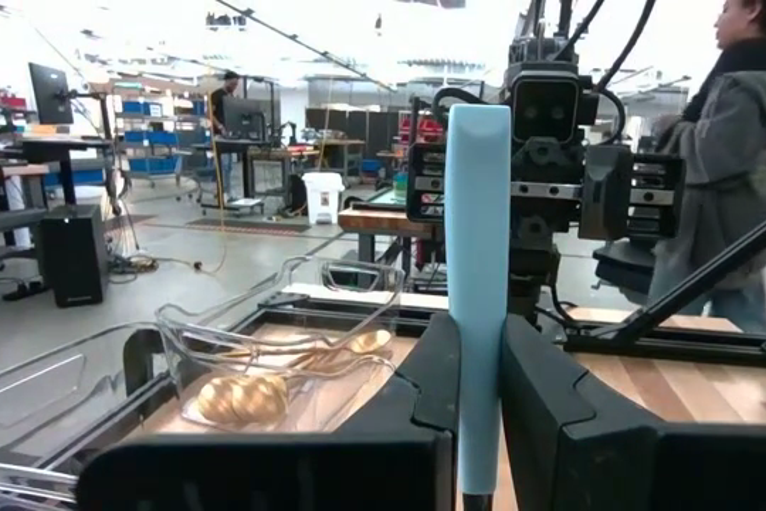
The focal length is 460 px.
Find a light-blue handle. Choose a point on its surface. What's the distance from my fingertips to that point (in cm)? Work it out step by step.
Where the fingertips would meet: pixel (476, 339), depth ~ 11.0 cm
Light-blue handle: pixel (477, 179), depth ~ 9.2 cm
Ahead = object depth - fingertip depth = 9.2 - 11.0 = -1.8 cm
Right of the fingertips ~ -0.1 cm
Down from the fingertips ~ -3.5 cm
Distance = sqrt(ahead**2 + right**2 + down**2) = sqrt((-1.8)**2 + (-0.1)**2 + (-3.5)**2) = 3.9 cm
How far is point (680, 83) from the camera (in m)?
4.513
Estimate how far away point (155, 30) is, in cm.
473.9
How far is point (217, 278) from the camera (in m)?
3.443
